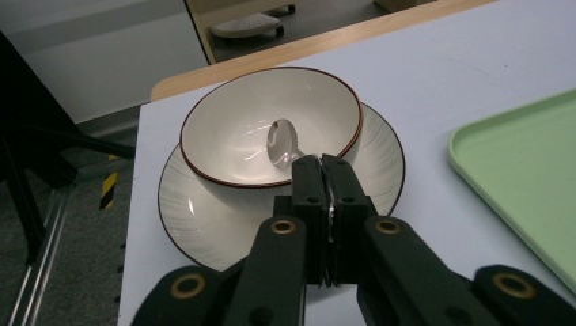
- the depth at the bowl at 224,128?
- ~21.3 cm
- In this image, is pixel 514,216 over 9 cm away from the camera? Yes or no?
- Yes
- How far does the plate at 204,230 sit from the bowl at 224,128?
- ~7.3 cm
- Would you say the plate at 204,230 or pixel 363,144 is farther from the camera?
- Pixel 363,144
